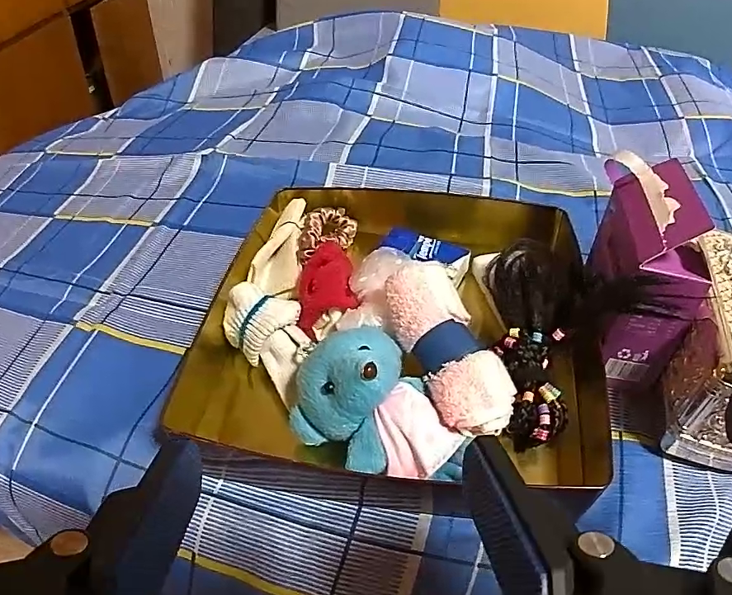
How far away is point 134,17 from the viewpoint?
1.211m

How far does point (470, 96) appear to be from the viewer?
2.402 ft

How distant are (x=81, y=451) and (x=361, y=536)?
0.709 feet

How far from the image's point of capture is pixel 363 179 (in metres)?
0.560

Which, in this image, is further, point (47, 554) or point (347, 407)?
point (347, 407)

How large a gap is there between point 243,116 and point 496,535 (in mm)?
735

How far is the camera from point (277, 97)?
74.3 centimetres

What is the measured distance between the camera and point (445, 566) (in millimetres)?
275

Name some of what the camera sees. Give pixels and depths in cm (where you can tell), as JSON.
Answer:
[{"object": "blue plush toy", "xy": [347, 379], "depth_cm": 29.4}, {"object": "purple tissue carton", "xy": [648, 267], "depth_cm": 28.1}, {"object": "gold tray", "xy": [233, 399], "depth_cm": 36.2}, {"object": "red cloth", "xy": [330, 280], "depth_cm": 39.3}, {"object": "scrunchie", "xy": [330, 226], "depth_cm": 47.3}, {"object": "tissue pack", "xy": [425, 251]}]

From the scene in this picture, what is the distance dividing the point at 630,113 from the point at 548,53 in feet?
0.682

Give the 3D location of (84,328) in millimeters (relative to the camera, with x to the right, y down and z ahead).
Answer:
(-259, 28, 419)

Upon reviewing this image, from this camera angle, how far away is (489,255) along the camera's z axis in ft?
1.441

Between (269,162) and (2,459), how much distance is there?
427 mm

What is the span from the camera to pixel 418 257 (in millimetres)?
419

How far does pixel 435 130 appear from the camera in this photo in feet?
2.148

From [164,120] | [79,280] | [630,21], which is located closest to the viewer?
[79,280]

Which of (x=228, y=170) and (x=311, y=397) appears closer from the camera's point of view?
(x=311, y=397)

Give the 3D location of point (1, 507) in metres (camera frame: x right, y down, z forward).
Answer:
(-0.312, 0.182, 0.328)
